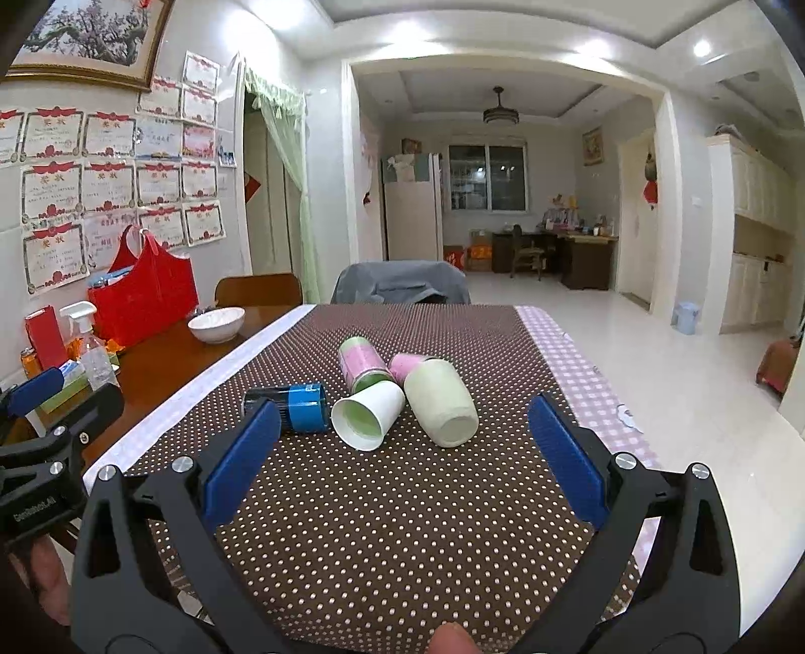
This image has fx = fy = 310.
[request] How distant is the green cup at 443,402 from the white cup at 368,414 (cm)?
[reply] About 9 cm.
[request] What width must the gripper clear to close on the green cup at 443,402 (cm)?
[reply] 7 cm or so.
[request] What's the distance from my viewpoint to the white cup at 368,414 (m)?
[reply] About 0.37 m.
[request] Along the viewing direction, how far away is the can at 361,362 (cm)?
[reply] Maybe 45 cm.
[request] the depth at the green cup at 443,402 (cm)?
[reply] It's roughly 34 cm from the lens.
